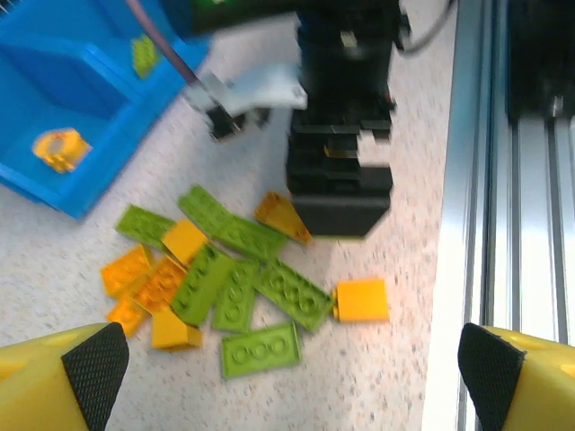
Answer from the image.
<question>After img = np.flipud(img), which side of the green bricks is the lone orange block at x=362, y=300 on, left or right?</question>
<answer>right</answer>
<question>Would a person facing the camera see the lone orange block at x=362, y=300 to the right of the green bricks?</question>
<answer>no</answer>
